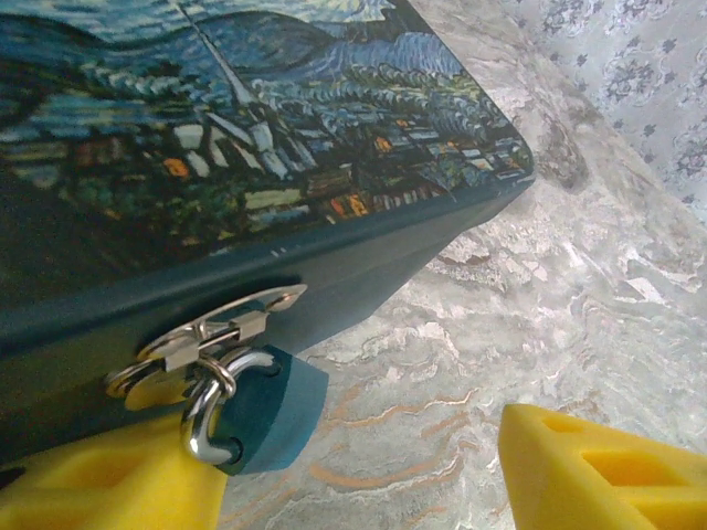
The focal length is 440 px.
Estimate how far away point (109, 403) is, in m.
0.07
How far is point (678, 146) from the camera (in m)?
0.48
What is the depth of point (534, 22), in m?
0.55
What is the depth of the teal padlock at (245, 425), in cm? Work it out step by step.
True span ≈ 2.2 cm
Opposite edges: (223, 471), (283, 351)
Apparent span = sqrt((283 - 223)^2 + (471 - 351)^2) = 134 px
Depth = focal length * true span / apparent span = 440 * 2.2 / 134 = 7.2 cm
